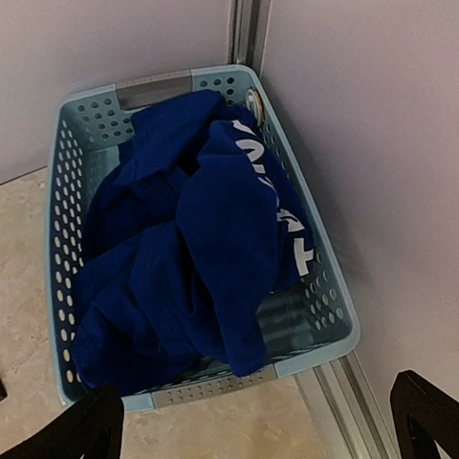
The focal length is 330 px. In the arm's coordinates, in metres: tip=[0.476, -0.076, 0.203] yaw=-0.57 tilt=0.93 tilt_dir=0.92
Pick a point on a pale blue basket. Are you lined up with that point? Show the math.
Pale blue basket: at (310, 327)
Where the gripper would land if lowered vertically: (235, 395)
Offset right in the image ≈ 0.070 m
Offset up in the image ≈ 0.057 m
Image right, in the arm's axes = (cos(yaw), sin(yaw)) = (cos(-0.57), sin(-0.57)) = (0.842, -0.540)
Image up, in the arm's axes = (-sin(yaw), cos(yaw)) = (0.540, 0.842)
Move = offset right · image right + offset up · image up = 0.070 · (0.842, -0.540) + 0.057 · (0.540, 0.842) = (0.090, 0.010) m
Target = tip + move = (0.476, -0.076) + (0.090, 0.010) = (0.566, -0.066) m
Length of the move = √(0.090² + 0.010²) = 0.091 m
Lined up (within 0.02 m)? 0.091 ≥ 0.02, so no
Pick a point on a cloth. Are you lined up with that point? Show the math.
Cloth: at (197, 229)
Where the gripper would land if lowered vertically: (235, 395)
Offset right in the image ≈ -0.024 m
Offset up in the image ≈ 0.091 m
Image right, in the arm's axes = (cos(yaw), sin(yaw)) = (cos(-0.57), sin(-0.57)) = (0.842, -0.540)
Image up, in the arm's axes = (-sin(yaw), cos(yaw)) = (0.540, 0.842)
Move = offset right · image right + offset up · image up = -0.024 · (0.842, -0.540) + 0.091 · (0.540, 0.842) = (0.029, 0.090) m
Target = tip + move = (0.476, -0.076) + (0.029, 0.090) = (0.505, 0.014) m
Length of the move = √(0.029² + 0.090²) = 0.095 m
Lined up (within 0.02 m)? 0.095 ≥ 0.02, so no
